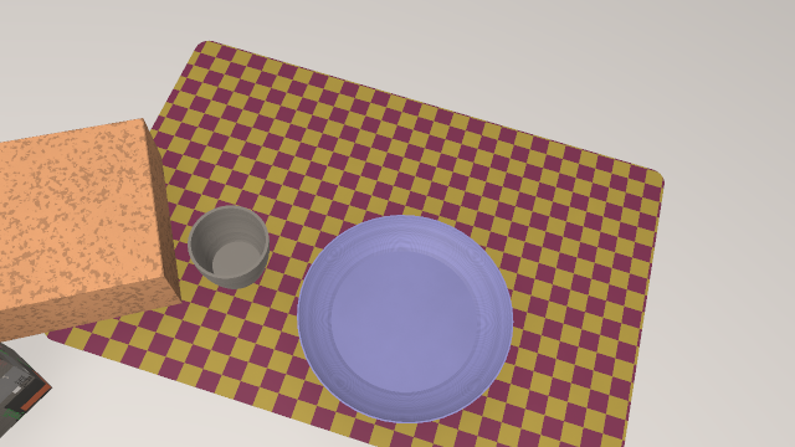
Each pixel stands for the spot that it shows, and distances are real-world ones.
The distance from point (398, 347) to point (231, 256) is 5.7 inches.
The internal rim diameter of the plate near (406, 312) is 6.2 inches.
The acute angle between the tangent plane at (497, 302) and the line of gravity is 57 deg.
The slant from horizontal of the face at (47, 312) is 90 deg.
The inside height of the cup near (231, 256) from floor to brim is 1.7 inches.
